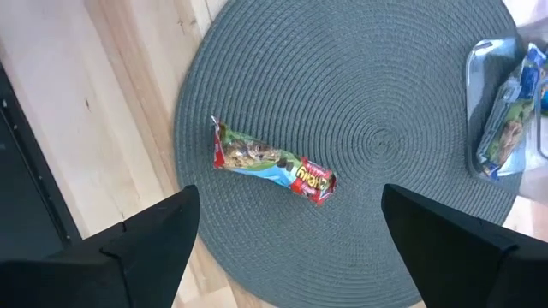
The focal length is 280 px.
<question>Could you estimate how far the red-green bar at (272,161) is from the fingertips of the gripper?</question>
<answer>approx. 11.1 cm</answer>
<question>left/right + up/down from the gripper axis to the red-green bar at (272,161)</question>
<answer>1.1 cm to the left, 2.7 cm down</answer>
